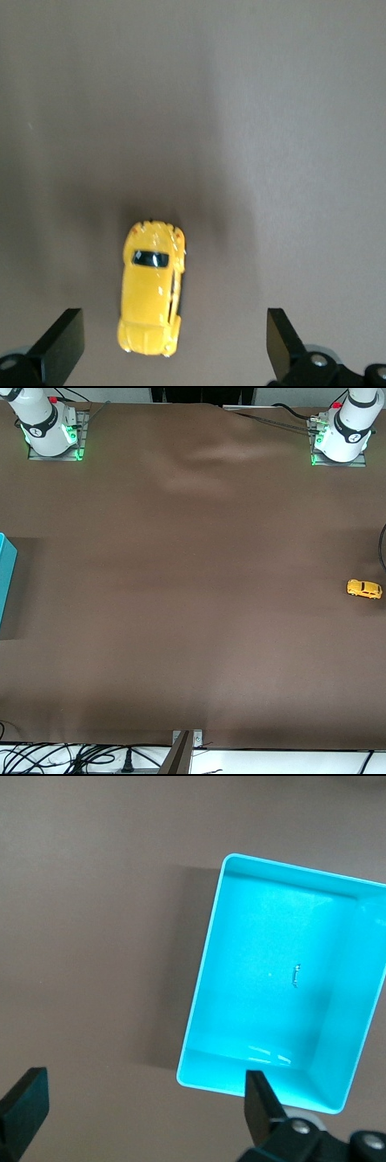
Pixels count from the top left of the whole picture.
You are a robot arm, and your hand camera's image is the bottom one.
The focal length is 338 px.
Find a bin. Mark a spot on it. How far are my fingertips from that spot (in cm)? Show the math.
Where the fingertips would meet: pixel (149, 1076), depth ≈ 16.4 cm
Bin: pixel (274, 1006), depth ≈ 55.4 cm
Ahead = object depth − fingertip depth = 55.4 − 16.4 = 39.0 cm
Right of the fingertips ≈ 18.0 cm
Down from the fingertips ≈ 2.6 cm
Straight-line distance = √(ahead² + right² + down²) = √(39.0² + 18.0² + 2.6²) = 43.0 cm
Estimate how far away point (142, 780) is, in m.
0.505
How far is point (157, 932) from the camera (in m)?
0.539
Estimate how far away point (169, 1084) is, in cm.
57.8
